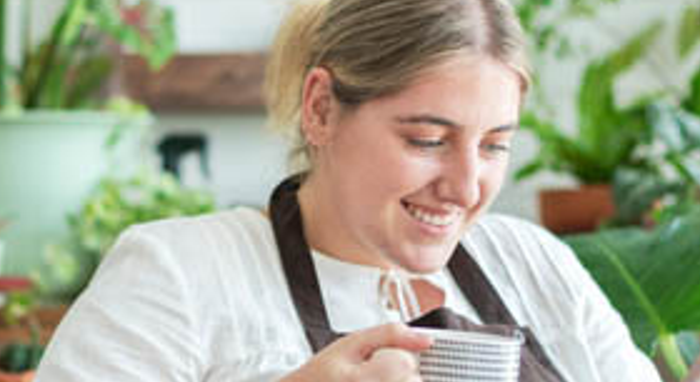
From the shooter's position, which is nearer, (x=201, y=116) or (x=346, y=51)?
(x=346, y=51)

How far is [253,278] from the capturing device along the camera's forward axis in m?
1.51

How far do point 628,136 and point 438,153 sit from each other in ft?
4.26

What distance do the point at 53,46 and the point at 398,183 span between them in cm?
132

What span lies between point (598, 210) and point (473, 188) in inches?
50.5

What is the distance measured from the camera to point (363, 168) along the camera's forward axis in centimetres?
144

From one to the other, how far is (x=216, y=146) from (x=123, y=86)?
0.68ft

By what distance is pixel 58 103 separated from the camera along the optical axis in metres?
2.66

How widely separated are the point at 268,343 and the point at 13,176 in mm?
1221

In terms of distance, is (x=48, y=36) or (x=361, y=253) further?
(x=48, y=36)

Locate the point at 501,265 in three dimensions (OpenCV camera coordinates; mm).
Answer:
(153, 77, 1653)

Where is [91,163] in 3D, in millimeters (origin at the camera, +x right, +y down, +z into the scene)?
(-422, -46, 2606)

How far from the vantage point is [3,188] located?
257cm

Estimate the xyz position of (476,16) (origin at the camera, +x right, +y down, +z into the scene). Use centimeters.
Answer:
(11, -16, 146)

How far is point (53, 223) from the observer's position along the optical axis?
8.52 ft

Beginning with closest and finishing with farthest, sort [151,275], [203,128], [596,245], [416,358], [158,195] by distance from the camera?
[416,358] → [151,275] → [596,245] → [158,195] → [203,128]

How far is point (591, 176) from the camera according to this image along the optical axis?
8.91 ft

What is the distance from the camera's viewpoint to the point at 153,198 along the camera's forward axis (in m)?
2.54

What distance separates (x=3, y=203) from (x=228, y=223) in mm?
1111

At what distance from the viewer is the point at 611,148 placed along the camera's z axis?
269 centimetres

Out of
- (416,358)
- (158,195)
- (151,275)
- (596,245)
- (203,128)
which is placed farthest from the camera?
(203,128)

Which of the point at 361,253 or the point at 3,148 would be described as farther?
the point at 3,148

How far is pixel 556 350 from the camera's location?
1.61 metres
